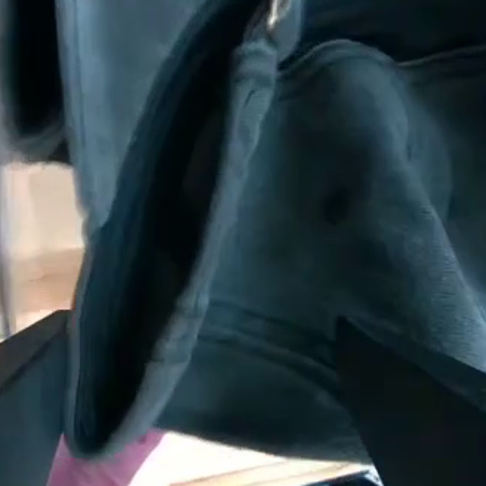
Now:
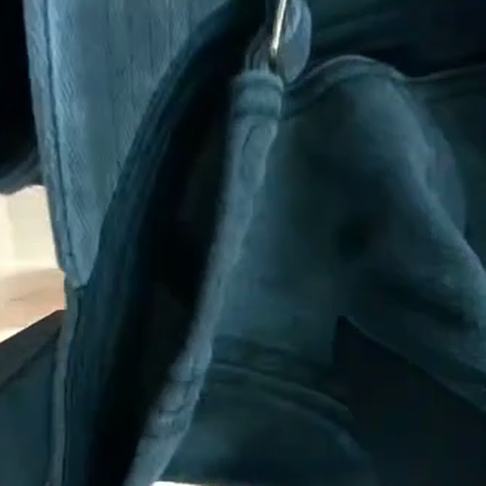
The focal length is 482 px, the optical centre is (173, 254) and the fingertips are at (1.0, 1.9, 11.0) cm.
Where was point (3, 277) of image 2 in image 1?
[25, 257]
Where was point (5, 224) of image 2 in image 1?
[29, 203]
